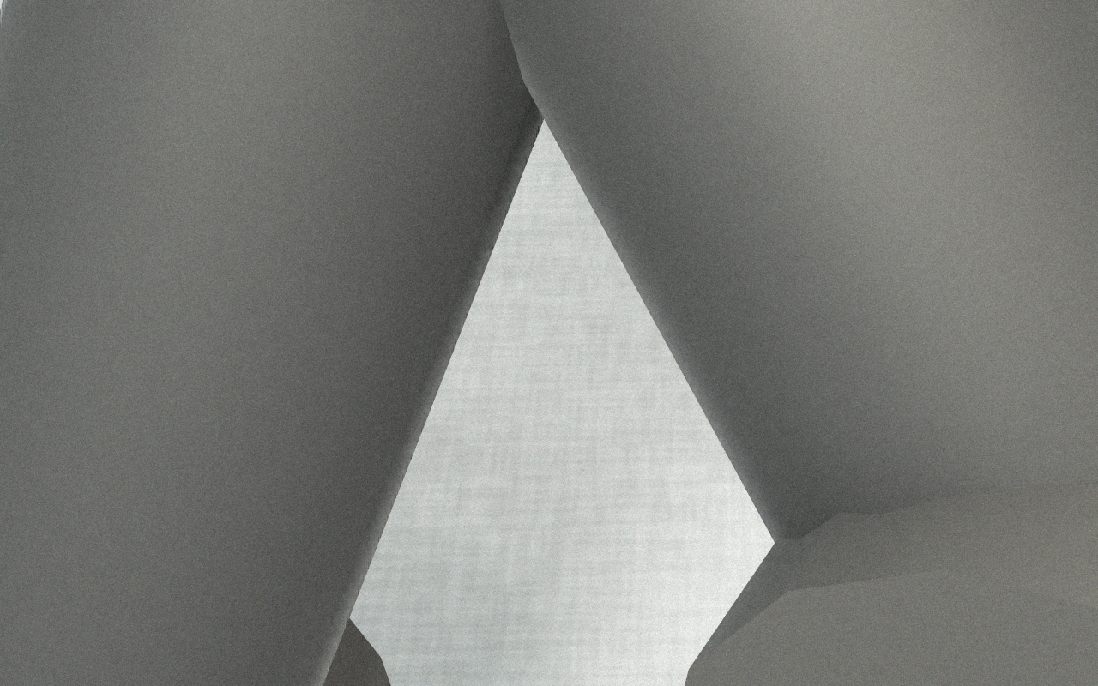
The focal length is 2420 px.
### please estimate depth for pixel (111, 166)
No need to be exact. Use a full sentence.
The range from the camera to pixel (111, 166) is 12 inches.

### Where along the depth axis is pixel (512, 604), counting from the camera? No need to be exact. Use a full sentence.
As far as I can tell, pixel (512, 604) is 26 inches from the camera.

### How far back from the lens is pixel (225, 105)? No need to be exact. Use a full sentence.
In this image, the depth of pixel (225, 105) is roughly 12 inches.

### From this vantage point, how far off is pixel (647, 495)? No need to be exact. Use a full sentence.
Pixel (647, 495) sits 27 inches from the camera.

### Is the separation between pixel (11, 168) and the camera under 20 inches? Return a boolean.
True

